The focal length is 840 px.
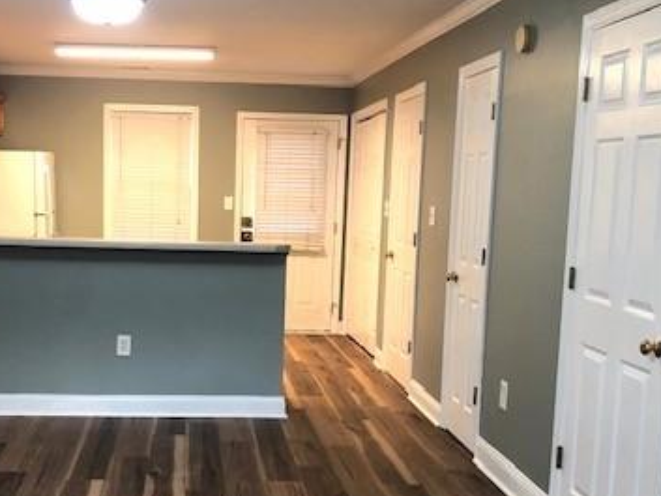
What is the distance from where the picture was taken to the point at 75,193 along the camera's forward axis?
7506 mm

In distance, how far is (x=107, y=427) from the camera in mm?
4708

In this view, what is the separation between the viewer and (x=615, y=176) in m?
3.16

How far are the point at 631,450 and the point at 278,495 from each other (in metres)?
1.58

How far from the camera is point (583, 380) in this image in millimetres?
3326

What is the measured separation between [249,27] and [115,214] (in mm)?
2843

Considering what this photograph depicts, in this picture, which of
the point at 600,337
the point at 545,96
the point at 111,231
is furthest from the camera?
the point at 111,231

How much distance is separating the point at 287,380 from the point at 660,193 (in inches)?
146

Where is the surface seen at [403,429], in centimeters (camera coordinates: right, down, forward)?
(43, 108, 498)

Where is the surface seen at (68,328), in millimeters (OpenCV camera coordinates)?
(-1587, 484, 4940)

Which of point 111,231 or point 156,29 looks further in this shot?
point 111,231

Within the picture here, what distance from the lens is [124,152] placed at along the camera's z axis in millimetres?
7606

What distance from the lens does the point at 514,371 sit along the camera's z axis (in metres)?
4.00

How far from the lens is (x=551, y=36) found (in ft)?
12.4

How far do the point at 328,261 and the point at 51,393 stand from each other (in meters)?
3.70

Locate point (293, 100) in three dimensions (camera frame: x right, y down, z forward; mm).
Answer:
(-358, -1359, 7889)

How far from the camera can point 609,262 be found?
3.16 meters

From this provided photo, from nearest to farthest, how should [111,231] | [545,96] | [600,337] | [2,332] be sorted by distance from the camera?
[600,337]
[545,96]
[2,332]
[111,231]

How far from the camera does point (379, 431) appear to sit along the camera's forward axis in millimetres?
4903

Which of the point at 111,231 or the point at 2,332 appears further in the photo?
the point at 111,231

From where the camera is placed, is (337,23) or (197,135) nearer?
(337,23)

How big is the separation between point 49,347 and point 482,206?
2644 millimetres

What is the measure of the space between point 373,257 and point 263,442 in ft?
9.34
